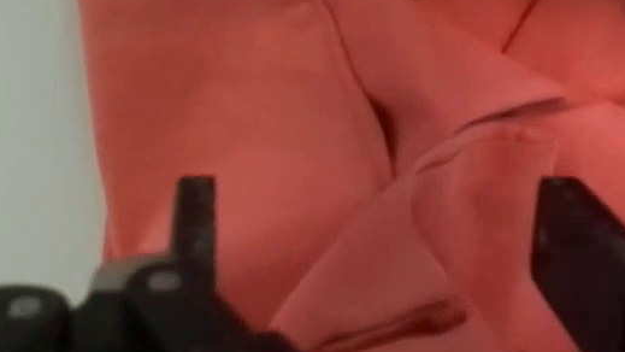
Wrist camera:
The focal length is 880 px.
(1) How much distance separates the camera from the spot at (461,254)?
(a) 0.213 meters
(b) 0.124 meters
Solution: (a) 0.213 meters
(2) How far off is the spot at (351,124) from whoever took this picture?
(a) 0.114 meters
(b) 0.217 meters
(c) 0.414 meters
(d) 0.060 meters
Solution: (b) 0.217 meters
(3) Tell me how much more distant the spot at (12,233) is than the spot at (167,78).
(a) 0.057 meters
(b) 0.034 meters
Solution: (a) 0.057 meters
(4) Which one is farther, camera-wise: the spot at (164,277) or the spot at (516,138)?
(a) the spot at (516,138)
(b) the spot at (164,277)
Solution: (a) the spot at (516,138)
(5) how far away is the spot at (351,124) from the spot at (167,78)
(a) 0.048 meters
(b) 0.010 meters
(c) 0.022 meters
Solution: (a) 0.048 meters
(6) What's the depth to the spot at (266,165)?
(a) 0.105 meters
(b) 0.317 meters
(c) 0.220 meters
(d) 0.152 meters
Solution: (c) 0.220 meters
